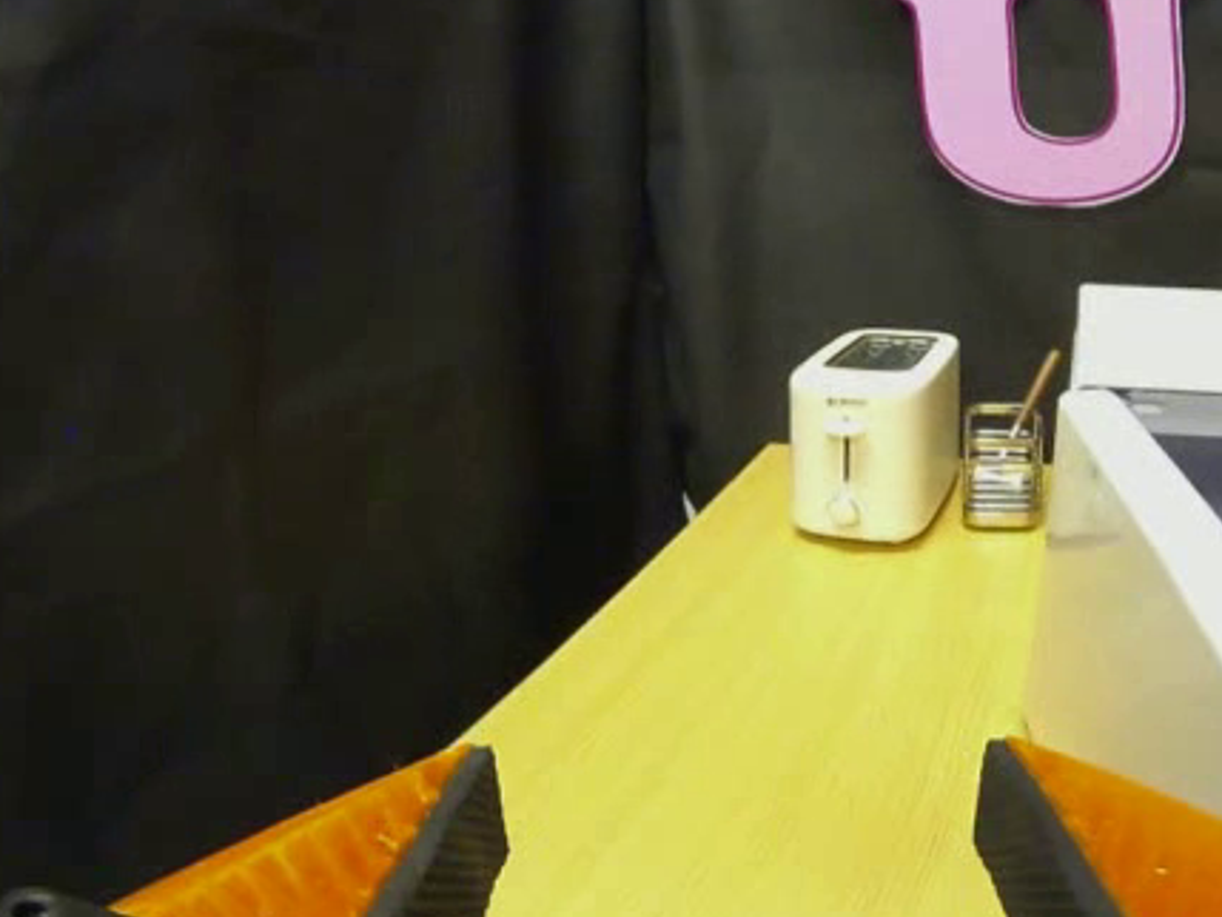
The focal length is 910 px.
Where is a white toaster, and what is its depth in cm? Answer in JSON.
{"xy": [878, 388], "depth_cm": 66.7}
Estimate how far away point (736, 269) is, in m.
0.963
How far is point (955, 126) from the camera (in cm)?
84.4
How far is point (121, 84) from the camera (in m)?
0.439
